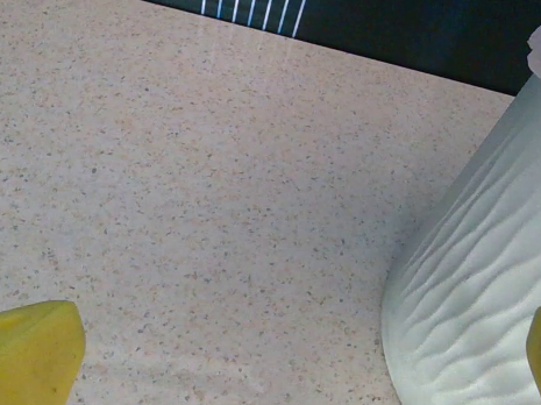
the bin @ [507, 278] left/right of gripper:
Right.
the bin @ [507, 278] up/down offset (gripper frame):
Down by 0.069 m.
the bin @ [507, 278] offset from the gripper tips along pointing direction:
0.094 m.
